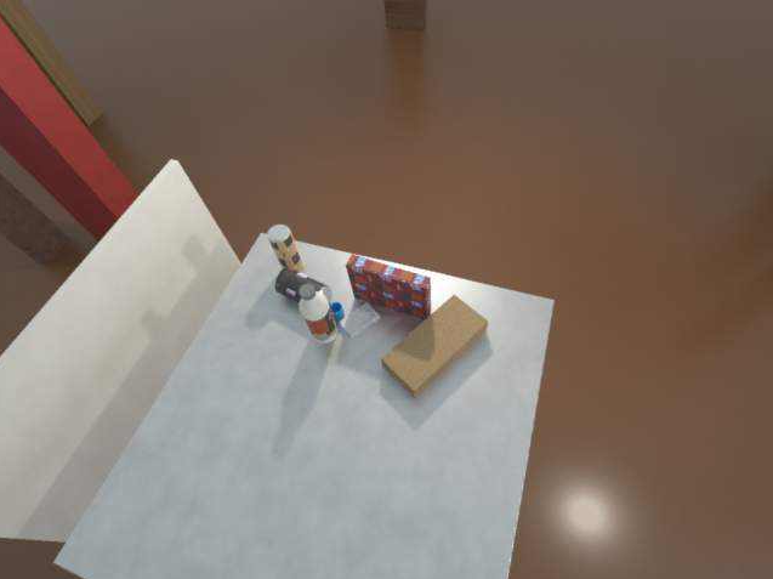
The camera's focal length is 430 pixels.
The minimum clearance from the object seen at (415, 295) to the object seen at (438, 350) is 1 centimetre.
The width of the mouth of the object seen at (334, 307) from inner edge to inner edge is 3 centimetres.
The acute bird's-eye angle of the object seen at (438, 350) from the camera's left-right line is 43 degrees.
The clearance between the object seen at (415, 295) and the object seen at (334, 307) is 4 centimetres.
